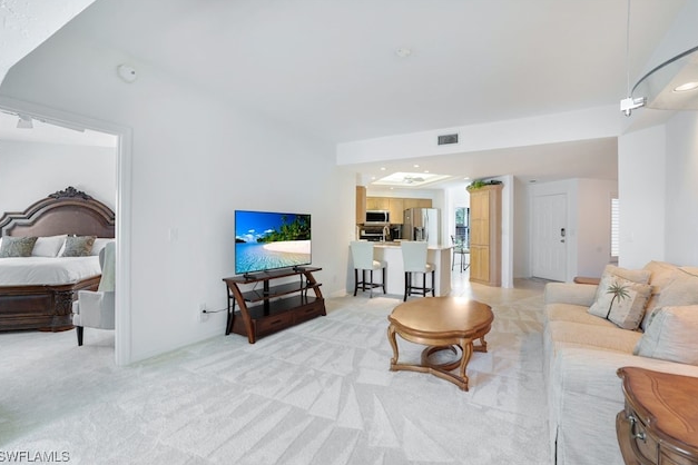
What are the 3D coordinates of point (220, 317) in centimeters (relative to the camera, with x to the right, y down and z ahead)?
(-143, 95, 346)

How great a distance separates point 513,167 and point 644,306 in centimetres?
354

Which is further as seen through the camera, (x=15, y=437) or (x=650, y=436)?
(x=15, y=437)

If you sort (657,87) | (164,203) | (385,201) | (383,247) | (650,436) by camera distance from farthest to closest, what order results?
(385,201) → (383,247) → (164,203) → (657,87) → (650,436)

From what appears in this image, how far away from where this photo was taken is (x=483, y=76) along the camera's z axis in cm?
285

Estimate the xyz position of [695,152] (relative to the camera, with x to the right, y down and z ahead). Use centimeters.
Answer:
(279, -64, 251)

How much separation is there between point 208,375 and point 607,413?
8.40ft

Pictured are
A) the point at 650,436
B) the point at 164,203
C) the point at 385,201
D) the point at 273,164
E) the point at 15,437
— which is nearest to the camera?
the point at 650,436

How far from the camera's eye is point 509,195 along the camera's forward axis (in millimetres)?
6318

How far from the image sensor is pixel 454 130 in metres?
4.31

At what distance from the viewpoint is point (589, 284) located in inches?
135

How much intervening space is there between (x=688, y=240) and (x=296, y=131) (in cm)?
433

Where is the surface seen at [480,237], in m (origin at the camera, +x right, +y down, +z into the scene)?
(2.83, 0.11, 6.71)

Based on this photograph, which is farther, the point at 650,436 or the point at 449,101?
the point at 449,101

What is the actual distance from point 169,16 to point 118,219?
5.36 ft

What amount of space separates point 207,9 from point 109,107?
124 centimetres

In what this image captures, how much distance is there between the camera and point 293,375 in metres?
2.50

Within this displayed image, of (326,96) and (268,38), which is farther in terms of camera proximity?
(326,96)

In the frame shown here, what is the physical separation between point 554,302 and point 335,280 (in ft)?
10.5

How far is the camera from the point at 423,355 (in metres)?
2.76

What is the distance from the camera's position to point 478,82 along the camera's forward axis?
299 cm

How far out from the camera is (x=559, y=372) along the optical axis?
1539mm

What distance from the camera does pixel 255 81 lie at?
301 centimetres
